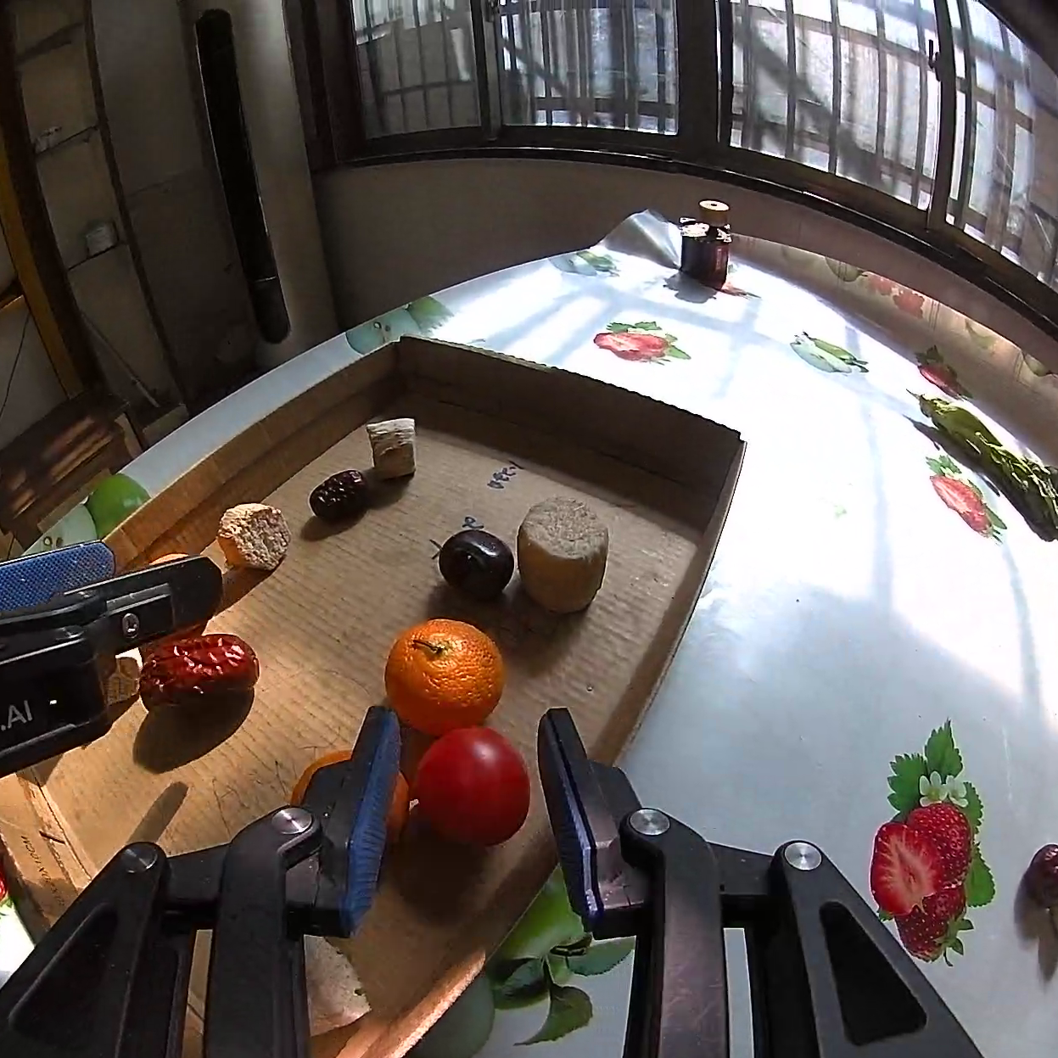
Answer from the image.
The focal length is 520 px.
If the two objects were slid sideways until they lined up along the camera's line of sight, which would block the other from view, the red tomato-like fruit seen at [473, 786] or the dark plum?
the red tomato-like fruit

Which would a tape measure from the camera show a smaller reading for, the dark plum or the red tomato-like fruit seen at [473, 786]?
the red tomato-like fruit

